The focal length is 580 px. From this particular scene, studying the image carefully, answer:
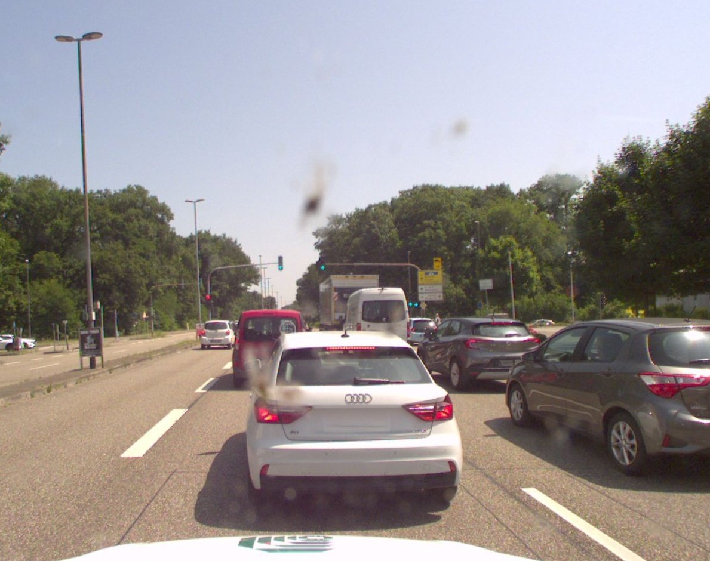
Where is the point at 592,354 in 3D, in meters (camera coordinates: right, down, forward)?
(2.63, 0.86, 7.02)

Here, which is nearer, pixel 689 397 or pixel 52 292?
pixel 689 397

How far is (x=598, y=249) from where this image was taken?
25.4 meters

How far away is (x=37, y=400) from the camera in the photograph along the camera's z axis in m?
10.4

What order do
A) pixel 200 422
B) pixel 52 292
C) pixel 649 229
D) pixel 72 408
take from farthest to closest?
1. pixel 52 292
2. pixel 649 229
3. pixel 72 408
4. pixel 200 422

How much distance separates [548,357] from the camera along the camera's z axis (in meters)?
7.68

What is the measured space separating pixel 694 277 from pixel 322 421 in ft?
65.1

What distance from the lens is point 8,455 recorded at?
6.14m

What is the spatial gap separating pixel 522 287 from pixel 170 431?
44.1 metres

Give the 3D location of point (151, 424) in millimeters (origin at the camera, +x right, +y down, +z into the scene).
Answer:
(-3019, 2092, 8048)

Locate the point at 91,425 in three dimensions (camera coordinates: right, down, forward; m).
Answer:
(-3.93, 2.12, 7.99)

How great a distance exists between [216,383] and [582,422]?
9.09 m

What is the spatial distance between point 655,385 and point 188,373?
13246mm

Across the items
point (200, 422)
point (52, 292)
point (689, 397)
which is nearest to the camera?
point (689, 397)

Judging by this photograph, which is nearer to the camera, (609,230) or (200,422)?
(200,422)

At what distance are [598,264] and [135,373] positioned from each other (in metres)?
19.1

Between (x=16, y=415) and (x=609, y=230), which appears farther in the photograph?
(x=609, y=230)

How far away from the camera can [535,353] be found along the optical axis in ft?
26.4

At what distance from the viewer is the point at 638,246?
23823mm

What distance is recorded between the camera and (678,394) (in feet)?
18.4

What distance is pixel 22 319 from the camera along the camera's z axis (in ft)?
224

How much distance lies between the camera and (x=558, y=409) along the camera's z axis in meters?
7.13

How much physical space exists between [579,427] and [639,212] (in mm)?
16690
